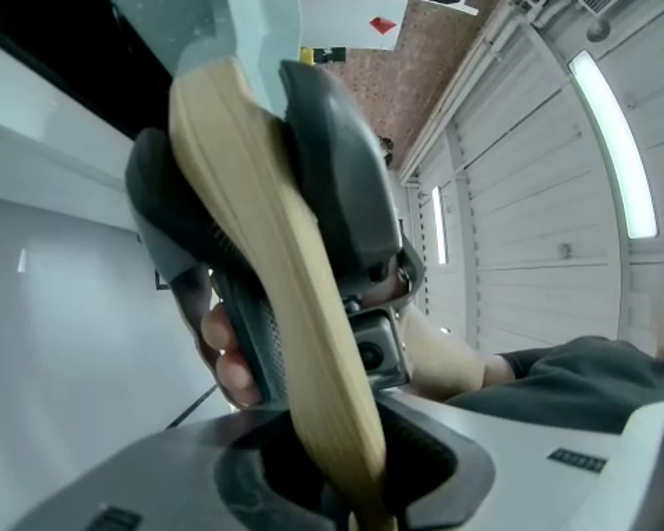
**distance from camera to point (467, 133), in metres?**
Close to 2.40 meters.

**What's the 3D distance point (490, 229) to point (513, 268), in metres?**
My estimate is 0.61 meters.

**From the camera, how far is point (297, 178), in metres?**
0.07 meters from the camera.

**Tell me the distance between point (531, 229) and point (487, 290). Measure in metres.**
Around 1.00 meters.

**What's the camera's distance to point (487, 290), in metres?**
2.28 meters, roughly.

**Estimate how far from the lens point (531, 229) is. Measure in metres.**
1.56 meters or so.

**Guess how far point (478, 197) is from the lens. Measure in metres.**
Roughly 2.38 meters from the viewpoint.

**Camera distance of point (513, 268), in metres?**
Roughly 1.83 meters from the viewpoint.

